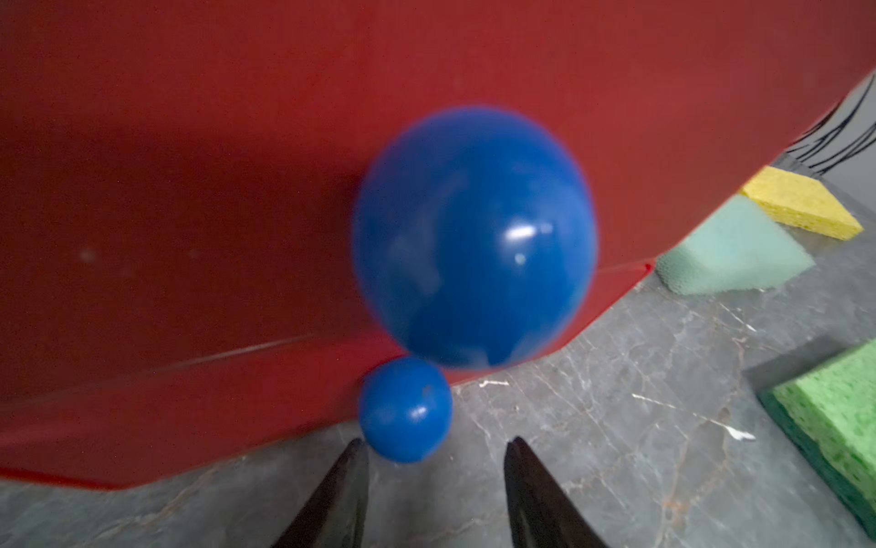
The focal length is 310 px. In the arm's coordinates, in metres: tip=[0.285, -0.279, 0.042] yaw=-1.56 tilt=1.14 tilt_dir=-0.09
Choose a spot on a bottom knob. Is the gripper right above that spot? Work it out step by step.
Bottom knob: pixel (406, 410)
Going straight down, the gripper lands at: (435, 449)
Offset right in the picture ≈ -0.011 m
Offset up in the picture ≈ 0.007 m
Picture right, in the arm's axes = (cos(yaw), sin(yaw)) = (cos(-1.56), sin(-1.56)) = (0.011, -1.000)
Picture up, in the arm's axes = (-sin(yaw), cos(yaw)) = (1.000, 0.011)
Move = offset right × picture right + offset up × picture up = -0.011 × (0.011, -1.000) + 0.007 × (1.000, 0.011) = (0.007, 0.011) m
Goal = tip + move = (0.285, -0.279) + (0.007, 0.011) = (0.292, -0.268) m
Distance to move = √(0.007² + 0.011²) = 0.013 m
Lined up (within 0.02 m)? 0.013 < 0.02, so yes
